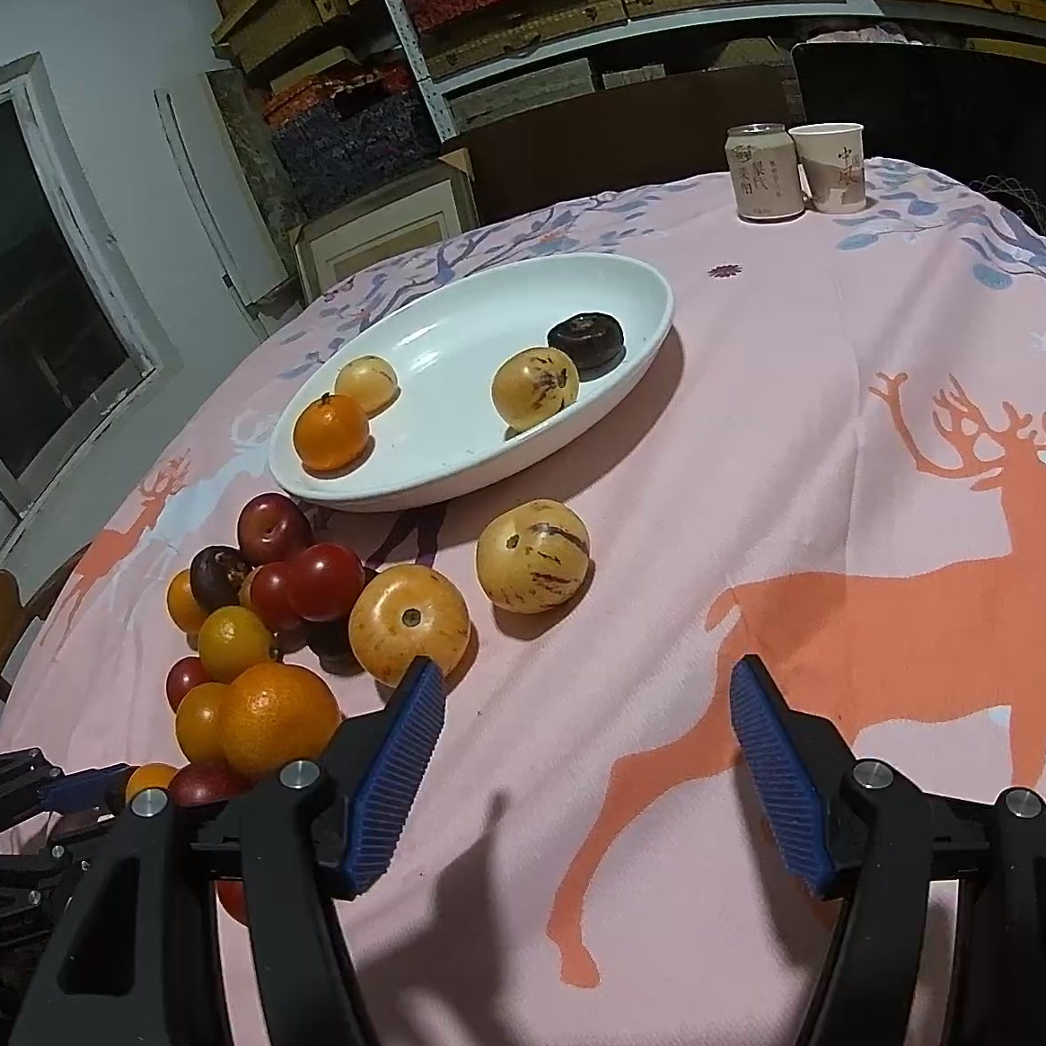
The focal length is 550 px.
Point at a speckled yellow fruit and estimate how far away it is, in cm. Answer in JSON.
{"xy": [533, 555], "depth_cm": 17.8}
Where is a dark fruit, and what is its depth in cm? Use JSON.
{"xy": [219, 571], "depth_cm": 22.9}
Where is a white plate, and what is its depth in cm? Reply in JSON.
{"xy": [439, 445], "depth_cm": 28.8}
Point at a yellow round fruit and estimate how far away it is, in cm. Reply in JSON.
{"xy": [234, 640], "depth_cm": 19.5}
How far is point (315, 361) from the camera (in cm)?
49.6
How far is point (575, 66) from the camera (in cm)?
104.7
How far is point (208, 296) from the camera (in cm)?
121.6
